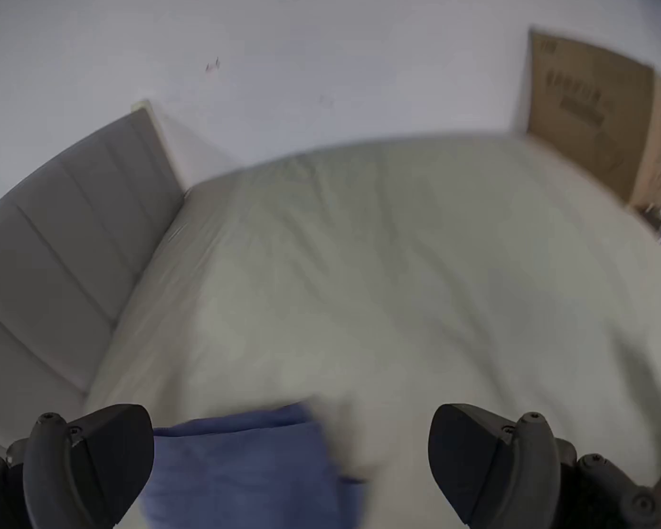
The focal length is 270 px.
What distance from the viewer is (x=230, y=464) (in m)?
0.237

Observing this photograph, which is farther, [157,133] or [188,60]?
[157,133]

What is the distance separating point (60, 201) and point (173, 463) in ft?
1.623

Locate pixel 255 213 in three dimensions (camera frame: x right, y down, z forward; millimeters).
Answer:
(-185, -129, 650)

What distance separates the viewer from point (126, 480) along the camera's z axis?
1.86 inches

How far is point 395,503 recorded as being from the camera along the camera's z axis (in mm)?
201

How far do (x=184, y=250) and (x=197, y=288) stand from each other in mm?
164

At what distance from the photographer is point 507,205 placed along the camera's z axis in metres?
0.545

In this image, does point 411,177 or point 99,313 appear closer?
point 99,313

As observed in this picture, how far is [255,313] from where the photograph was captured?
1.358ft

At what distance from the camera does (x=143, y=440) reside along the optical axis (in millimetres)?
65

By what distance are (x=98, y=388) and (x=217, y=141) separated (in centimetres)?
84.8

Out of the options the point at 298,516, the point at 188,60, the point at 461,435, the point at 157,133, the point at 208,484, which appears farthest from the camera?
the point at 157,133

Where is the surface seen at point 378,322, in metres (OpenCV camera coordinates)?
(0.069, 0.081, 0.376)

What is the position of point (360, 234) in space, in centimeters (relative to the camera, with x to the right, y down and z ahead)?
(5.9, -5.9, 52.6)

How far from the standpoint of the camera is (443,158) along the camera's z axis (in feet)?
2.464

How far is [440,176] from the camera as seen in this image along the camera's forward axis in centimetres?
66.6

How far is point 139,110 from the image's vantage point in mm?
626

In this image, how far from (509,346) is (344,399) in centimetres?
23.8

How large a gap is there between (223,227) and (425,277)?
0.477m

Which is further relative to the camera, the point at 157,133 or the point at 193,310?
the point at 157,133

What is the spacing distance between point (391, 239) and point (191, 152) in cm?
79.1

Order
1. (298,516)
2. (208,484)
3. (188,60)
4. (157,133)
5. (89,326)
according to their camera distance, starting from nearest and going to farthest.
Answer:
(298,516), (208,484), (89,326), (188,60), (157,133)
